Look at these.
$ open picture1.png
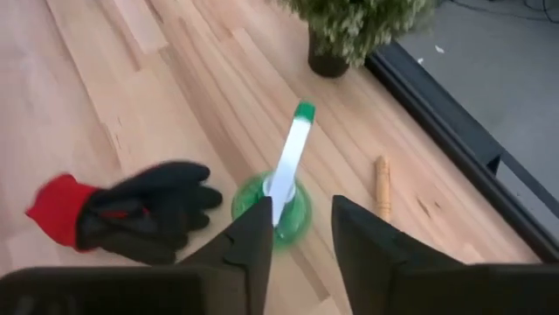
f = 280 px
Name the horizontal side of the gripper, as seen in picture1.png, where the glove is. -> left
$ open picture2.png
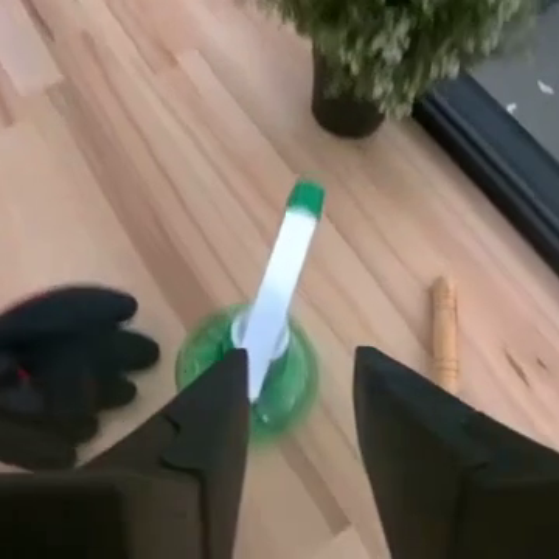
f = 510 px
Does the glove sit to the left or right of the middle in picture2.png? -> left
